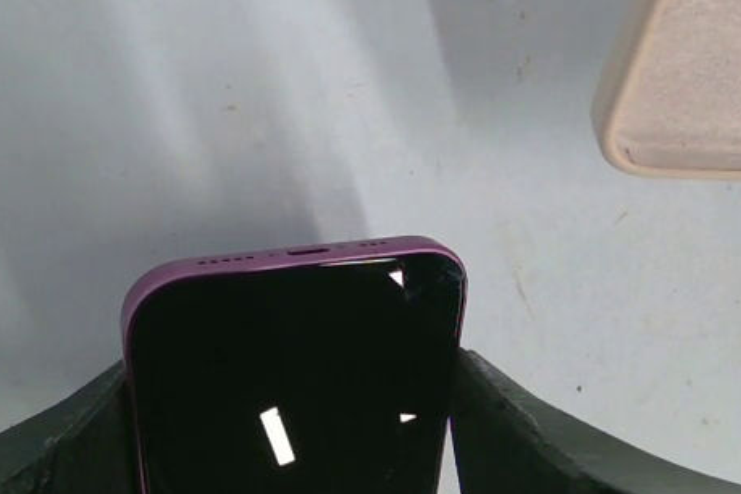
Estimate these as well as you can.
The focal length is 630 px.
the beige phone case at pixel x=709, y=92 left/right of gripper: right
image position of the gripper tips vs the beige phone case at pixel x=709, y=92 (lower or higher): lower
